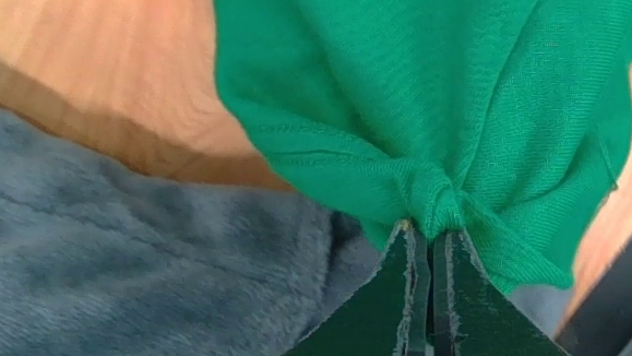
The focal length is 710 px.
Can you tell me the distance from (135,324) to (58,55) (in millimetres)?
123

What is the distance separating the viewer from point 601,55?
0.19 metres

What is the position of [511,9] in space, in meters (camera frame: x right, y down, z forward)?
(0.053, -0.046, 0.186)

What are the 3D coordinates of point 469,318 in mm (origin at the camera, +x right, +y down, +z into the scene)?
(21, 19, 92)

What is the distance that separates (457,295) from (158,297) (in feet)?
0.43

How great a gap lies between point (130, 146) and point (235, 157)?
0.04m

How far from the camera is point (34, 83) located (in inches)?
11.33

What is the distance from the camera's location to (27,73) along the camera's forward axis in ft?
0.94

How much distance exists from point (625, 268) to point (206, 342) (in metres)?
0.17

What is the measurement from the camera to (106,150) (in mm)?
290

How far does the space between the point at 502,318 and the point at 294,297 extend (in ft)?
0.44

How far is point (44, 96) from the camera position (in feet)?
0.95

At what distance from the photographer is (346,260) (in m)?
0.23

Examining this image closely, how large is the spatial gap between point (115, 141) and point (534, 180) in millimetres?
174

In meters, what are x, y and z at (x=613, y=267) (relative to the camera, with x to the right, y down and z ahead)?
(0.120, 0.036, 0.272)

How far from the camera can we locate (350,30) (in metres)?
0.18

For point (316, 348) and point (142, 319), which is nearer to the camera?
point (316, 348)

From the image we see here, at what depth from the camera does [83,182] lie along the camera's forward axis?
0.24m

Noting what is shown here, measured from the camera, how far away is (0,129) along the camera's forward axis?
0.844 ft
